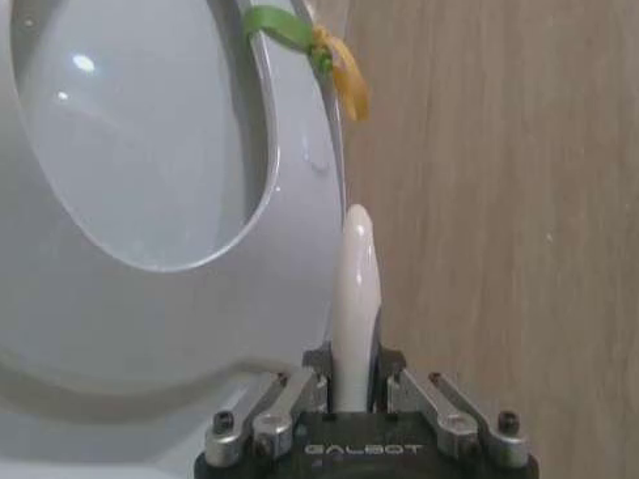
The estimated depth of the spot at pixel (233, 33) from the camera is 45.4 cm.
Taking depth into account, the toilet brush located at (355, 304) and the spot at pixel (125, 450) are 25.1 cm apart.
The toilet brush located at (355, 304) sits 17.8 cm from the camera.
The vector from the spot at pixel (233, 33) to the spot at pixel (380, 361) has a length of 36.3 cm.
The spot at pixel (81, 351) lies at roughly 29.6 cm from the camera.
As far as I can tell, the spot at pixel (482, 331) is 59.5 cm from the camera.
